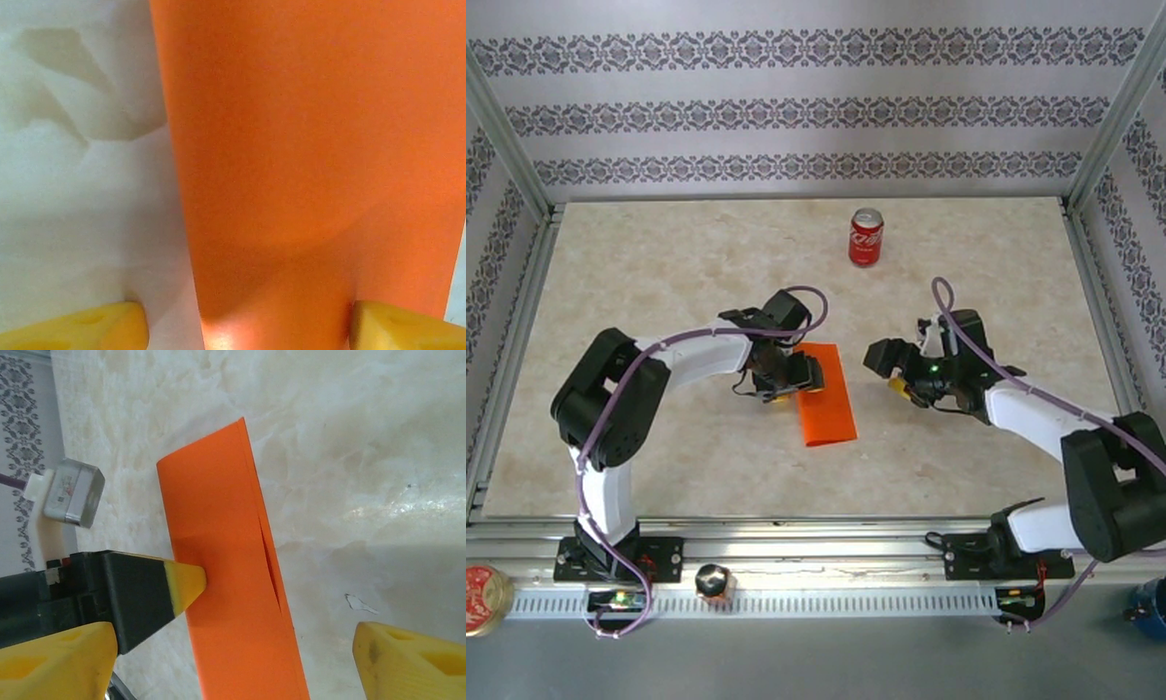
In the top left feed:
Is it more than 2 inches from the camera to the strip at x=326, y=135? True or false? true
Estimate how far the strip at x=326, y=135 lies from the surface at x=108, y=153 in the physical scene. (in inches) 1.8
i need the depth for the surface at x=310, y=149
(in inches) 3.2
